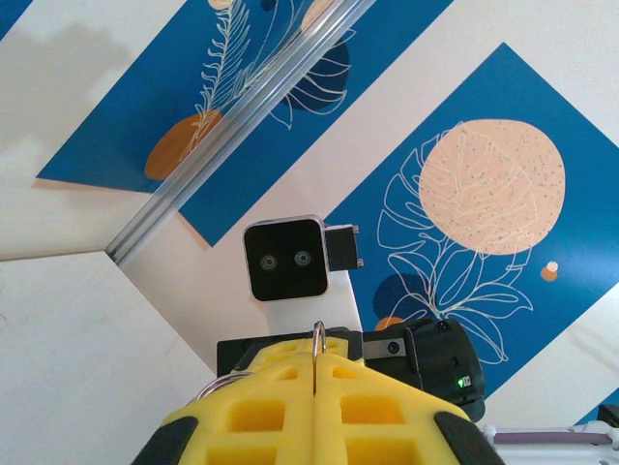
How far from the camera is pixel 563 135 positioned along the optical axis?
63.4cm

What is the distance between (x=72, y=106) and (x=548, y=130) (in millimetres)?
700

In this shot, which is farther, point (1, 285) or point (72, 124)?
point (1, 285)

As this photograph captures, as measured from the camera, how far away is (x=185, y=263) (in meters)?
0.73

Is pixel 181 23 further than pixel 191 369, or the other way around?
pixel 191 369

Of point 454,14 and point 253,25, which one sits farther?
point 454,14

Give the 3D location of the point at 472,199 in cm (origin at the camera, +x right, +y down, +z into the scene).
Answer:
(28.1, -5.7, 65.5)

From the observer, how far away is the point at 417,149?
66.7cm

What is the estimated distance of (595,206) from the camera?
62.9 centimetres

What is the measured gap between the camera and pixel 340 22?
0.66m

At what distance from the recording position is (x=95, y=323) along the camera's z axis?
526mm

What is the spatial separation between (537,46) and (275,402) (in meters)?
0.77

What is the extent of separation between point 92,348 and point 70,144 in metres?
0.26

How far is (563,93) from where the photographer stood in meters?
0.63

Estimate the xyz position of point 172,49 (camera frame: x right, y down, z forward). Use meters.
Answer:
(-0.165, -0.218, 0.453)

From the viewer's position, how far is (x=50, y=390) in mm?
402

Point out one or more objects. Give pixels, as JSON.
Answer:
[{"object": "keyring", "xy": [316, 335]}]

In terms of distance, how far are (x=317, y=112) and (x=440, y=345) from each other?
1.741 feet
